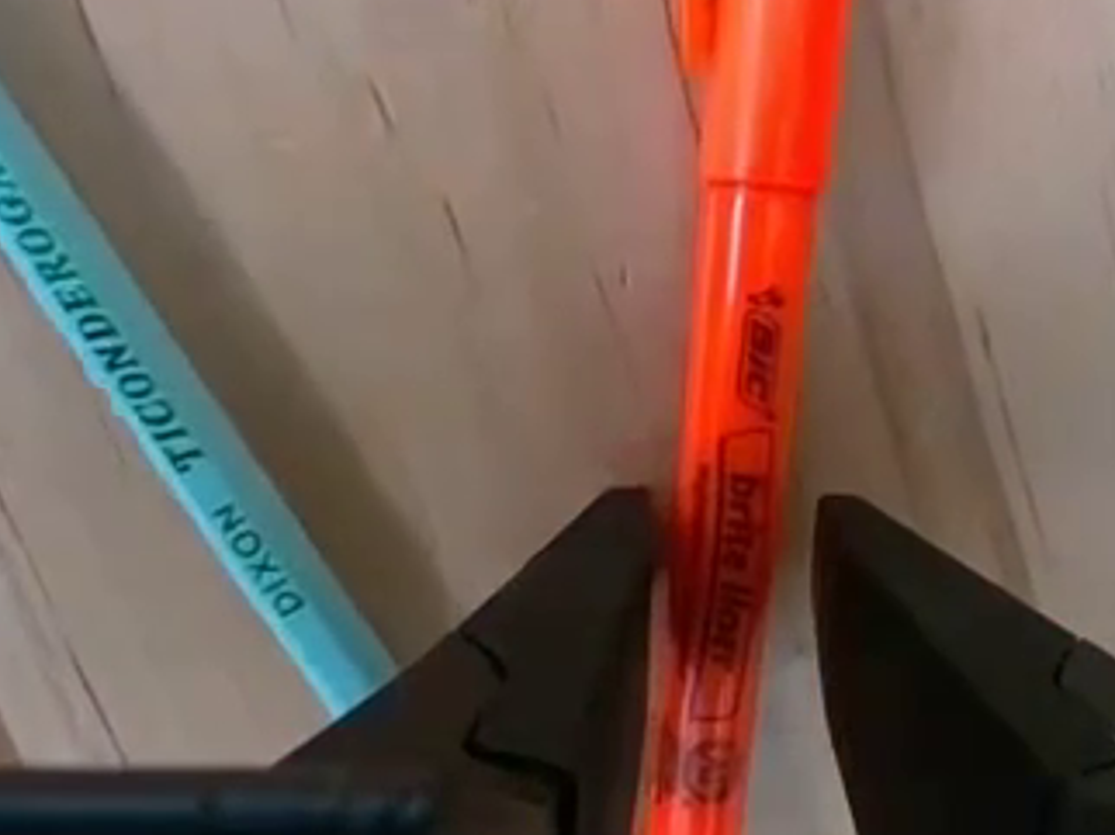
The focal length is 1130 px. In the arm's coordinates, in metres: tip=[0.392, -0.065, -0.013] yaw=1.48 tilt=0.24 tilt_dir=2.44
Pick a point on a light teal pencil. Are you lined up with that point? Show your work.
Light teal pencil: pixel (15, 209)
Going straight down, the gripper lands at: (749, 552)
Offset right in the image ≈ -0.062 m
Offset up in the image ≈ 0.033 m
Image right, in the arm's axes = (cos(yaw), sin(yaw)) = (cos(1.48), sin(1.48)) = (0.091, 0.996)
Image up, in the arm's axes = (-sin(yaw), cos(yaw)) = (-0.996, 0.091)
Move = offset right × image right + offset up × image up = -0.062 × (0.091, 0.996) + 0.033 × (-0.996, 0.091) = (-0.039, -0.059) m
New position = tip + move = (0.392, -0.065) + (-0.039, -0.059) = (0.353, -0.124) m
Length of the move = √((-0.039)² + (-0.059)²) = 0.071 m
Lined up (within 0.02 m)? 0.071 ≥ 0.02, so no
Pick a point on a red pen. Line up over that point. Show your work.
Red pen: pixel (749, 278)
Going straight down, the gripper lands at: (749, 552)
Offset right in the image ≈ -0.003 m
Offset up in the image ≈ 0.028 m
Image right, in the arm's axes = (cos(yaw), sin(yaw)) = (cos(1.48), sin(1.48)) = (0.091, 0.996)
Image up, in the arm's axes = (-sin(yaw), cos(yaw)) = (-0.996, 0.091)
Move = offset right × image right + offset up × image up = -0.003 × (0.091, 0.996) + 0.028 × (-0.996, 0.091) = (-0.028, 0.000) m
New position = tip + move = (0.392, -0.065) + (-0.028, 0.000) = (0.364, -0.065) m
Length of the move = √((-0.028)² + 0.000²) = 0.028 m
Lined up to begin with (within 0.02 m)? 0.028 ≥ 0.02, so no
